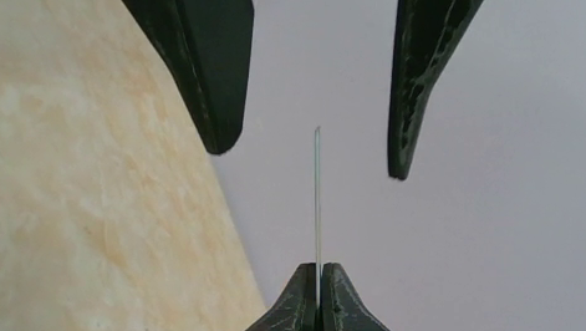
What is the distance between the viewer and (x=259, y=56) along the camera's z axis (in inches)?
24.31

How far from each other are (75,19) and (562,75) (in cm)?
46.6

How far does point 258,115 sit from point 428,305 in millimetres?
295

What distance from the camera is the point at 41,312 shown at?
0.313 meters

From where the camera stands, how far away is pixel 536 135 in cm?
55.8

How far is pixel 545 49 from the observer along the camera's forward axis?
54.7cm

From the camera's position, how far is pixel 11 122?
1.137 ft

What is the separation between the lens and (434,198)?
23.28 inches

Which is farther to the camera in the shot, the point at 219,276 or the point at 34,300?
the point at 219,276

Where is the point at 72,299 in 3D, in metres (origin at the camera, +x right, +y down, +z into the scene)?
(-0.137, 0.084, 0.341)

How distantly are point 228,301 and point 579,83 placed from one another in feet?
1.402

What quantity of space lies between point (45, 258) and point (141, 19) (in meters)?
0.250

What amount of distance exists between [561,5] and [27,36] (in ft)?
1.599

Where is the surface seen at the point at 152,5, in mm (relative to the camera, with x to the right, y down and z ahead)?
(-31, -36, 126)

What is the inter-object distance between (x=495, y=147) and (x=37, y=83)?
0.436 metres

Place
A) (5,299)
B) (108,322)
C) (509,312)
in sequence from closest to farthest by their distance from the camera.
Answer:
1. (5,299)
2. (108,322)
3. (509,312)

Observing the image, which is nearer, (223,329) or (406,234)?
(223,329)

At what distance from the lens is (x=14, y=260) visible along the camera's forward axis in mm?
310

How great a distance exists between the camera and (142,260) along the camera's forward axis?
0.430m

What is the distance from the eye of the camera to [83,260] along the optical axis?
1.196 feet

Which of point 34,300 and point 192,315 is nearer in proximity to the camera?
point 34,300

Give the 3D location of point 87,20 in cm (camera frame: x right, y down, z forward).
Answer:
(-17.2, -12.2, 47.8)

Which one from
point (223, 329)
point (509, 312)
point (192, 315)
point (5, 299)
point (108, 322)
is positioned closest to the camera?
point (5, 299)
